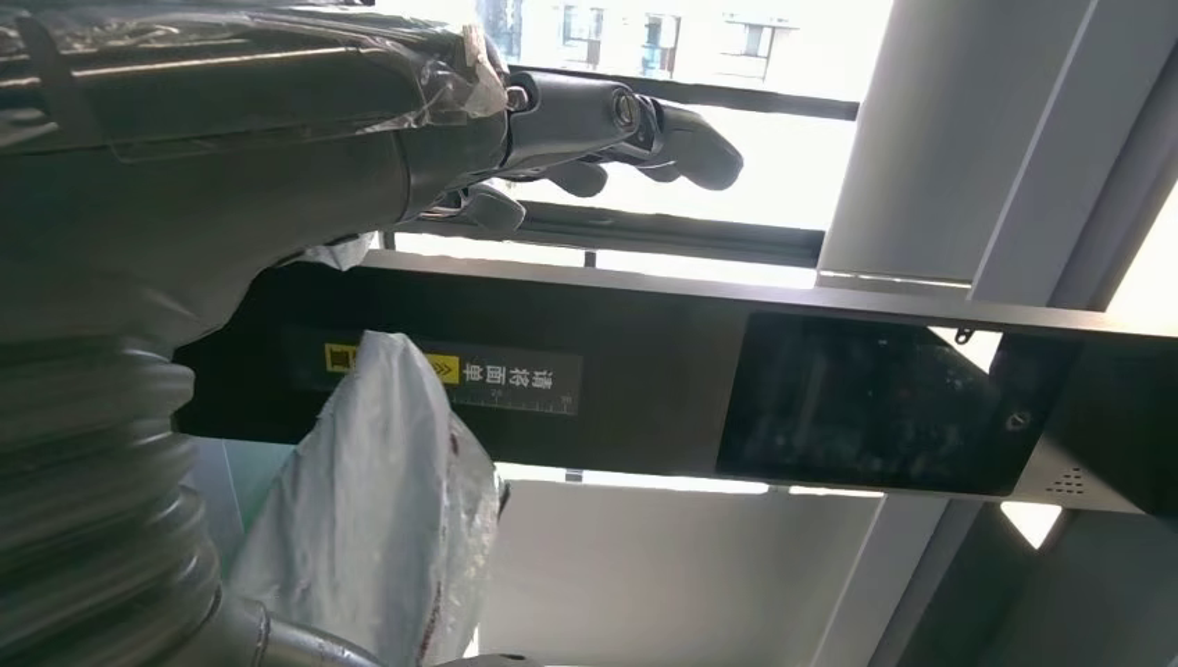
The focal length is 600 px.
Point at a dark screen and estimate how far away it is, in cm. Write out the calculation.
Pixel: (861, 405)
Edge pixels: (731, 392), (1045, 421)
Size in pixels = √((1045 − 731)² + (421 − 392)²) = 315 px
Actual size ≈ 23.3 cm
Depth = focal length × actual size / size in pixels = 600 × 23.3 / 315 = 44.4 cm
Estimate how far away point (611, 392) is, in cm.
42.4
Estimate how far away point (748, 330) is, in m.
0.406
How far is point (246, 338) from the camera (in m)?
0.410
